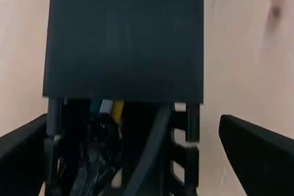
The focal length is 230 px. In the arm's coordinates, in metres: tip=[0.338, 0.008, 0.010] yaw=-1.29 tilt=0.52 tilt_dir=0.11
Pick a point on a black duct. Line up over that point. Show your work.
Black duct: pixel (124, 28)
Spot straight below the gripper: (140, 127)
Offset right in the picture: about -0.012 m
Offset up in the picture: about 0.031 m
Picture right, in the arm's axes = (cos(yaw), sin(yaw)) = (cos(-1.29), sin(-1.29)) = (0.277, -0.961)
Picture up, in the arm's axes = (-sin(yaw), cos(yaw)) = (0.961, 0.277)
Move = offset right * picture right + offset up * picture up = -0.012 * (0.277, -0.961) + 0.031 * (0.961, 0.277) = (0.026, 0.020) m
Goal = tip + move = (0.338, 0.008) + (0.026, 0.020) = (0.364, 0.028) m
Length of the move = sqrt(0.026^2 + 0.020^2) = 0.033 m
Already lined up (within 0.02 m)? 0.033 >= 0.02, so no
